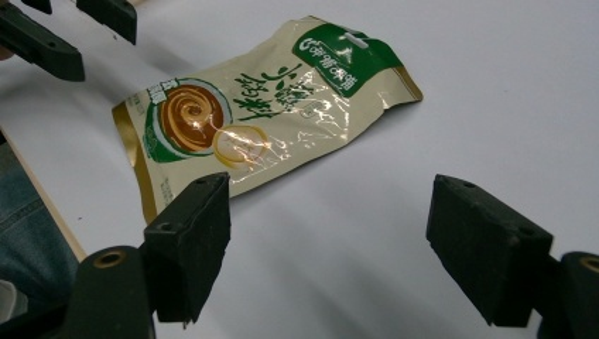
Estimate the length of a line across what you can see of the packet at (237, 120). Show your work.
Actual size ≈ 17.8 cm
Edges: (135, 168), (390, 49)
Size in the image = √((390 − 135)² + (168 − 49)²) = 281 px
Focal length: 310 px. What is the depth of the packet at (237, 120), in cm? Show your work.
Depth = focal length × actual size / size in the image = 310 × 17.8 / 281 = 19.6 cm
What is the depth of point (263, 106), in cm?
19.2
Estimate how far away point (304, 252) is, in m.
0.141
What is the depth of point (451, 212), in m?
0.085
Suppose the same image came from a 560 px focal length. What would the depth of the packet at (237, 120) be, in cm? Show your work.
Depth = focal length × actual size / size in the image = 560 × 17.8 / 281 = 35.5 cm
